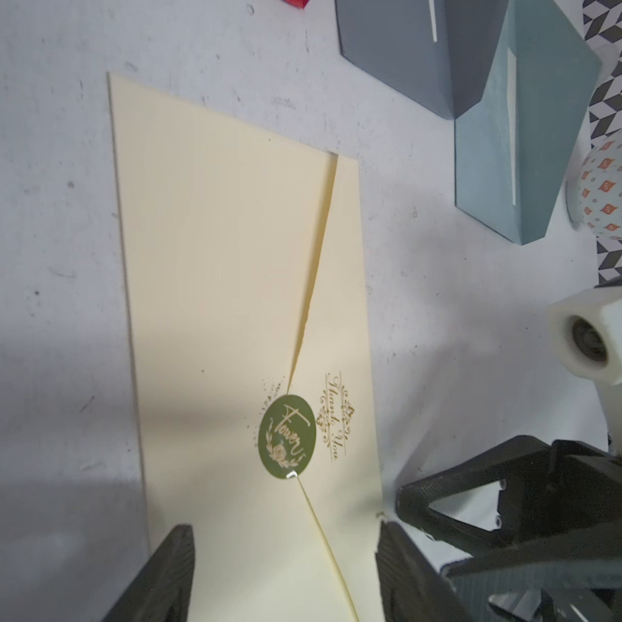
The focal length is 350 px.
The round green sticker stays where it is. Does the envelope need to move up or down in the image to get there?
Answer:
down
Is the envelope placed to the right of the hand? Yes or no?
Answer:
no
Picture the gripper moving 4 centimetres forward the way it points: would its fingertips end up past the envelope? Yes or no?
Answer:
no
